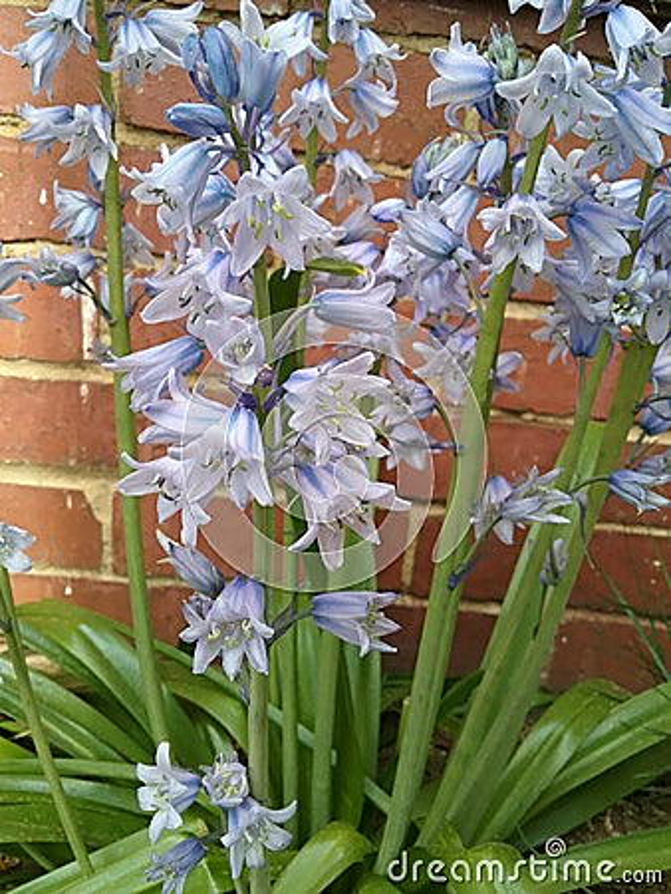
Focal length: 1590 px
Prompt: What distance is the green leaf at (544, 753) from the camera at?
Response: 28.3 in.

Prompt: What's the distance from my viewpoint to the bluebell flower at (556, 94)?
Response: 20.5 in.

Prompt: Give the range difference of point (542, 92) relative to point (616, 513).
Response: -12.2 in.

